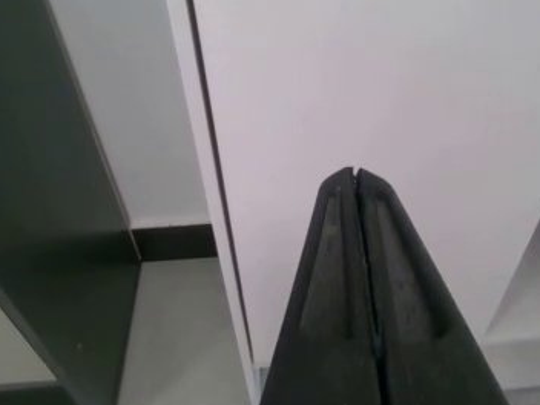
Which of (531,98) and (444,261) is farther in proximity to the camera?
(444,261)

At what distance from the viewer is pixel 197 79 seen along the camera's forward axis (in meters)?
0.267

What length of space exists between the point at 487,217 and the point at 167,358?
0.460m

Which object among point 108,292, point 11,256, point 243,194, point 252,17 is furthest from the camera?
point 108,292

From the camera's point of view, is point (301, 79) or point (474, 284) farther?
point (474, 284)

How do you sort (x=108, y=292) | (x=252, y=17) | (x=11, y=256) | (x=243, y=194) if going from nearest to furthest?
(x=252, y=17), (x=243, y=194), (x=11, y=256), (x=108, y=292)

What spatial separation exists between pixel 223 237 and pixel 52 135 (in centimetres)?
23.8

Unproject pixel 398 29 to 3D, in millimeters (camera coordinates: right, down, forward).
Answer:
(65, -88, 252)

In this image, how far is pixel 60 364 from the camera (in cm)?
48.4

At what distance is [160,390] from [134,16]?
43.4cm

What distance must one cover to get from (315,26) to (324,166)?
94mm

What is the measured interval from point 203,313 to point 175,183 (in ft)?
0.597

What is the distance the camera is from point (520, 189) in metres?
0.344

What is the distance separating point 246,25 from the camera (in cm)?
24.7

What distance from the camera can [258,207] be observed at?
0.338 meters

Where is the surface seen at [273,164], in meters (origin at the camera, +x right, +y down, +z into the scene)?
(0.002, -0.023, 0.312)

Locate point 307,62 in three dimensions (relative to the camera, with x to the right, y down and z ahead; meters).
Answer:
(0.020, -0.073, 0.263)

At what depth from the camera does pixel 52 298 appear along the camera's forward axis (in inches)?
18.68

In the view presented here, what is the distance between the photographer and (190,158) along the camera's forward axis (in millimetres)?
654

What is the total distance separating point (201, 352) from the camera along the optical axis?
2.179 feet

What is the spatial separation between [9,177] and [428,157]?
0.321 metres

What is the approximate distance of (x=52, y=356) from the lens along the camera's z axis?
468 mm

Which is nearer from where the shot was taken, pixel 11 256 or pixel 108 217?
pixel 11 256
